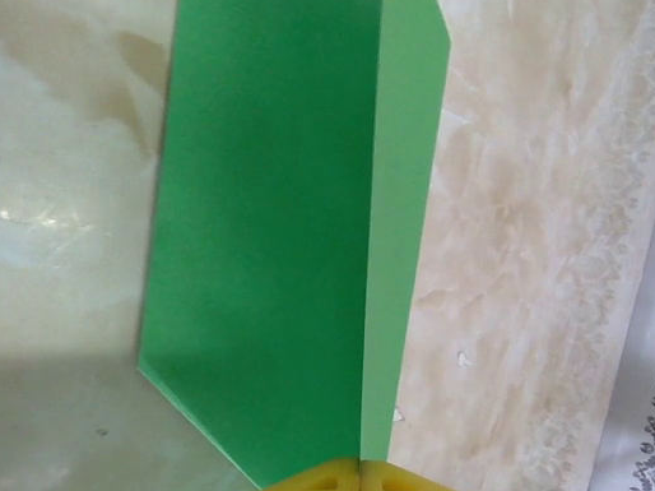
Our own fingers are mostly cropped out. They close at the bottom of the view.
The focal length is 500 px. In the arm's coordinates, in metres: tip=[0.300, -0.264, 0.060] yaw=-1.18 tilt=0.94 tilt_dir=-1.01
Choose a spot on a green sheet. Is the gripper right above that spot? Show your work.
Green sheet: pixel (303, 114)
Spot straight below the gripper: (264, 439)
Gap right in the image ≈ 0.012 m
Gap up in the image ≈ 0.066 m
Image right, in the arm's axes = (cos(yaw), sin(yaw)) = (cos(-1.18), sin(-1.18)) = (0.381, -0.925)
Image up, in the arm's axes = (-sin(yaw), cos(yaw)) = (0.925, 0.381)
Move = gap right * image right + gap up * image up = 0.012 * (0.381, -0.925) + 0.066 * (0.925, 0.381) = (0.066, 0.014) m
New position = tip + move = (0.300, -0.264) + (0.066, 0.014) = (0.366, -0.250) m
Distance to move = sqrt(0.066^2 + 0.014^2) = 0.067 m
Lined up (within 0.02 m)? 0.067 >= 0.02, so no
